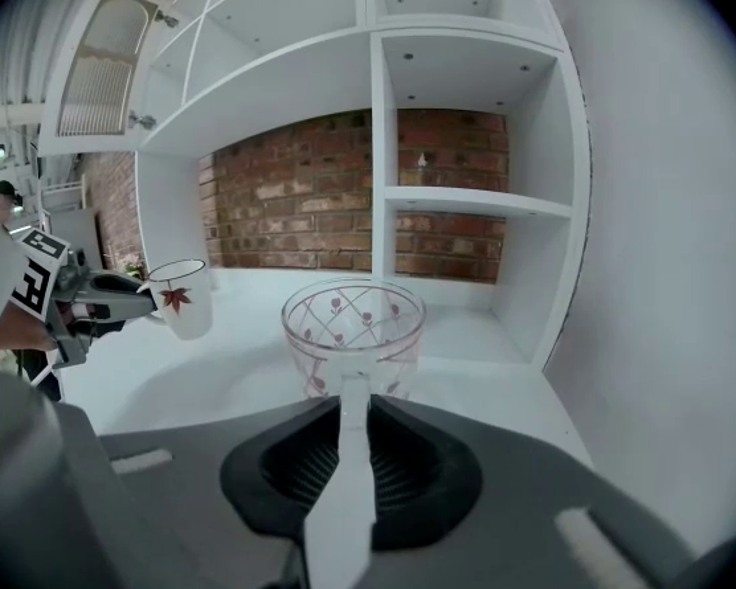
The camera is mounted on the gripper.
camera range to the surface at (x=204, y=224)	26.5 inches.
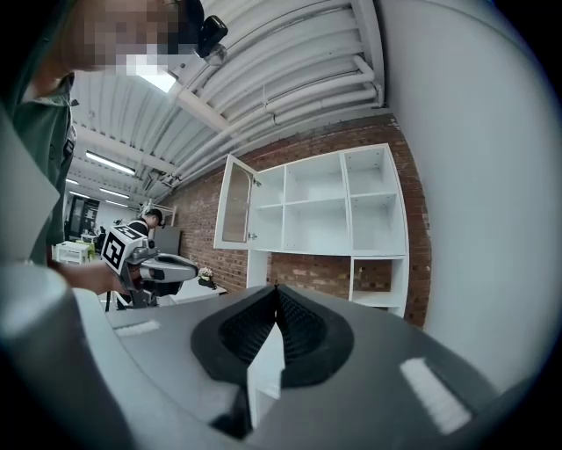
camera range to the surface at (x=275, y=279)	45.6 inches.
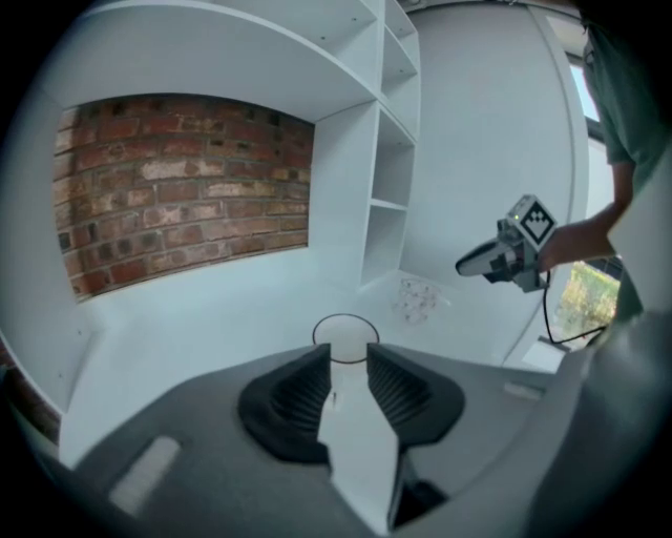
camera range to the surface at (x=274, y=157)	16.8 inches.
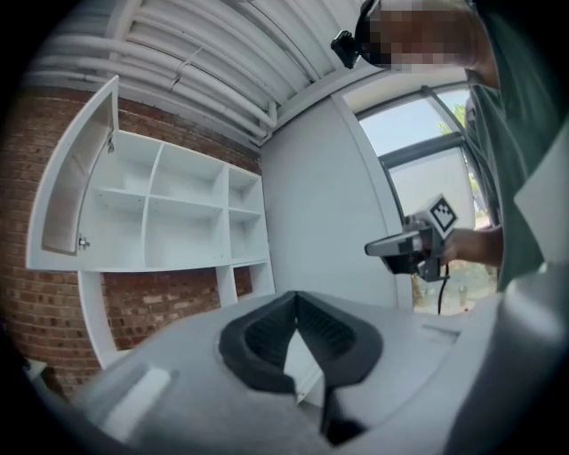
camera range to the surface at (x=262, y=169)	59.4 inches.
